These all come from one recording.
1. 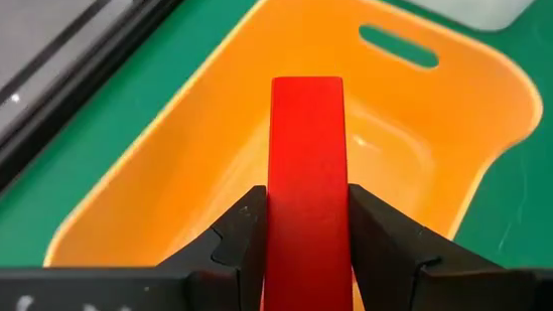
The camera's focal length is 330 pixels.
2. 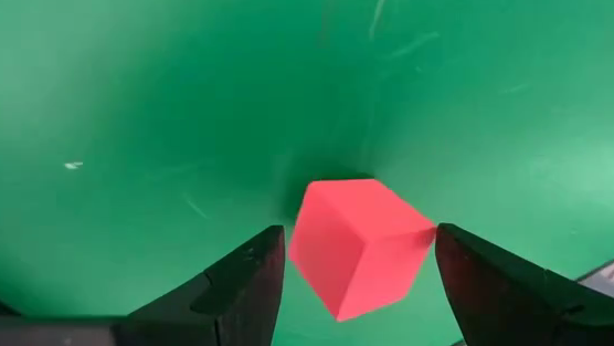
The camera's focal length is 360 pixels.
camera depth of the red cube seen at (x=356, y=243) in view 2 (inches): 3.4
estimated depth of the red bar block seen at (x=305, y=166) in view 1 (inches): 4.0
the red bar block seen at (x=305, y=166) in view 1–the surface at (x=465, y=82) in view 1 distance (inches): 4.6
